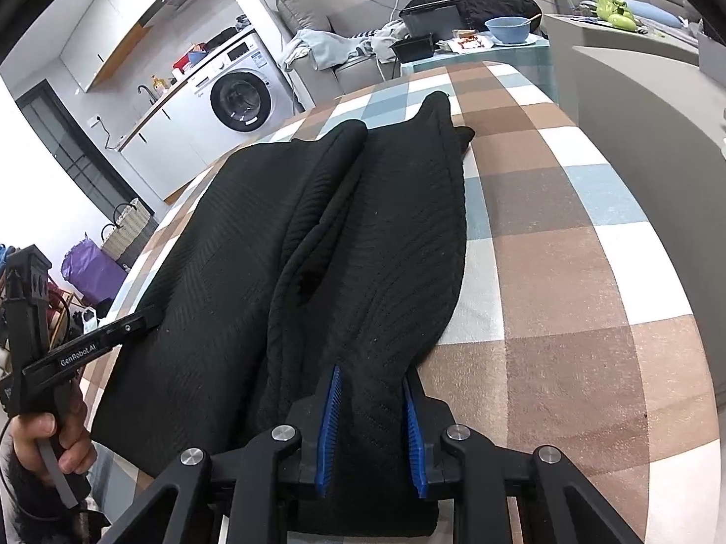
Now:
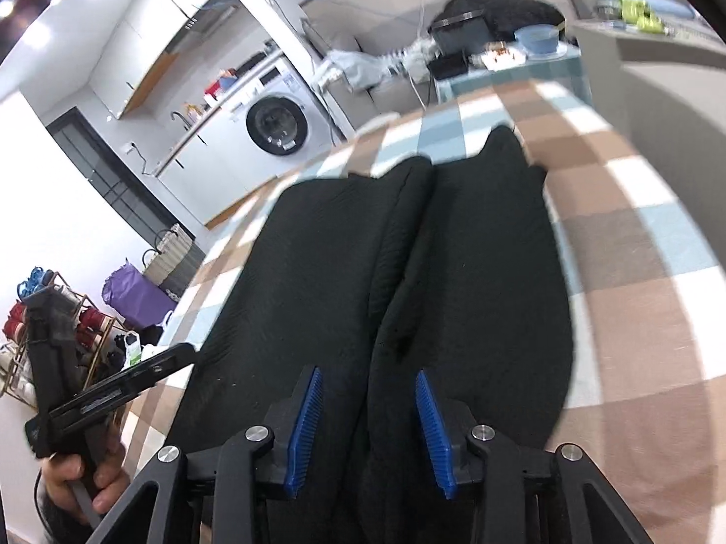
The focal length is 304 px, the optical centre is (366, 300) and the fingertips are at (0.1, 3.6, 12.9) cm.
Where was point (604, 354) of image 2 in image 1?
[510, 293]
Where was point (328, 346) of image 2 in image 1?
[244, 291]
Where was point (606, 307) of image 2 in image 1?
[517, 251]
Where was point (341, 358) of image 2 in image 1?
[253, 294]
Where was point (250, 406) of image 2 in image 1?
[179, 353]
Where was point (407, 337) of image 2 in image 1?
[314, 273]
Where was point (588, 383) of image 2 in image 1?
[491, 319]
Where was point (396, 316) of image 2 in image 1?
[304, 253]
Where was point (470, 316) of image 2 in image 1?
[372, 257]
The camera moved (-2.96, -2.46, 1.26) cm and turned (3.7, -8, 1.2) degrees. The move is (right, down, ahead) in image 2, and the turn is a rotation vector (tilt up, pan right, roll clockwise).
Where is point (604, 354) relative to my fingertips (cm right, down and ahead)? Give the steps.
Match in image 1: (510, 293)
Lens distortion: too large to triangulate
Depth by eye ≈ 12.1 cm
Right of the camera ≈ 12.4 cm
Down from the camera ≈ 2.8 cm
Offset = (right, down, depth) - fingertips = (12.4, 2.8, 12.1) - (0.1, 3.6, 12.9) = (12.3, -0.8, -0.8) cm
Would the fingertips close on that exact spot? no
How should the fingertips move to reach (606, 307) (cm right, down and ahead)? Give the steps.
Match in image 1: (517, 251)
Lens distortion: too large to triangulate
Depth by eye ≈ 13.3 cm
Right of the camera ≈ 13.6 cm
Down from the camera ≈ 0.4 cm
Offset = (right, down, depth) - fingertips = (13.6, 0.4, 13.3) - (0.1, 3.6, 12.9) = (13.5, -3.2, 0.4) cm
Would the fingertips close on that exact spot? no
